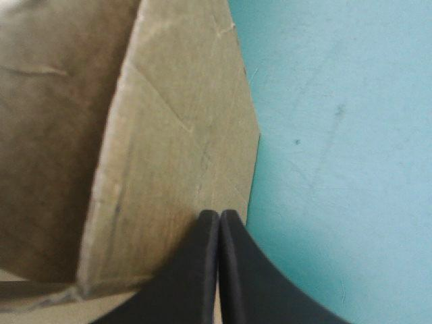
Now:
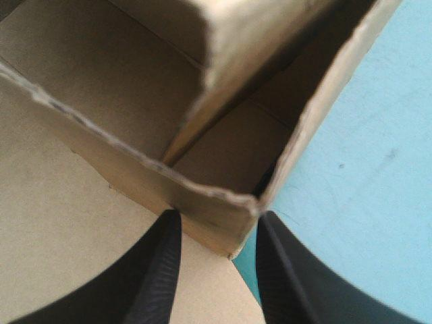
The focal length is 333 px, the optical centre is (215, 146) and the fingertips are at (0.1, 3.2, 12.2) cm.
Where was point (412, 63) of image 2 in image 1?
[326, 17]
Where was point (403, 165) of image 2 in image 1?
[354, 117]
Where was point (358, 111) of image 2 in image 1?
[293, 84]
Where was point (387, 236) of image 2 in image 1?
[366, 190]
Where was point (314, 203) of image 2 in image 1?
[287, 187]
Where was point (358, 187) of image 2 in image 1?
[320, 155]
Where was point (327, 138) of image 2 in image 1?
[275, 120]
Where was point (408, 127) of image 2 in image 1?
[345, 79]
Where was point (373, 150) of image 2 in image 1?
[321, 115]
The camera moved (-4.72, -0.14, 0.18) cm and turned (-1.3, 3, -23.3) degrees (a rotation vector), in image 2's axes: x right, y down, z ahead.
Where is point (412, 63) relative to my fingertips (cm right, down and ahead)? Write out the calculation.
Same point in image 1: (326, 17)
Lens distortion: small
With the camera's turn undone = (326, 17) rotated by (1.3, -3, 23.3) degrees = (351, 62)
Shift in x = 351 - 412 = -61 px
Pixels from centre = 351 - 215 = 136 px
Depth = (focal length · move right - pixels from centre · move ahead) / shift = (333 · (-4.72) - 136 · 0.18) / (-61) = (-1571.76 - 24.48) / (-61) = -1596.24 / (-61) = 26.2 cm
Right of the camera = (x - centre x) · depth / focal length = (412 - 215) · 26.2 / 333 = 15.5 cm
Down from the camera = (y - centre y) · depth / focal length = (63 - 146) · 26.2 / 333 = -6.5 cm
From the fingertips = (right, down, depth) - fingertips = (15.5, -6.5, 26.2) - (0.1, 3.2, 12.2) = (15.4, -9.7, 14.0) cm
Would the fingertips close on that exact spot? no
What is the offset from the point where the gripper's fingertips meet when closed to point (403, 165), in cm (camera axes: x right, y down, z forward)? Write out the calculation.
Same point in image 1: (354, 117)
Lens distortion: small
With the camera's turn undone = (354, 117) rotated by (1.3, -3, 23.3) degrees = (336, 163)
Shift in x = 336 - 403 = -67 px
Pixels from centre = 336 - 215 = 121 px
Depth = (focal length · move right - pixels from centre · move ahead) / shift = (333 · (-4.72) - 121 · 0.18) / (-67) = (-1571.76 - 21.78) / (-67) = -1593.54 / (-67) = 23.8 cm
Right of the camera ≈ 13.3 cm
Down from the camera ≈ 1.4 cm
From the fingertips = (right, down, depth) - fingertips = (13.3, 1.4, 23.8) - (0.1, 3.2, 12.2) = (13.2, -1.8, 11.6) cm
Would the fingertips close on that exact spot? no
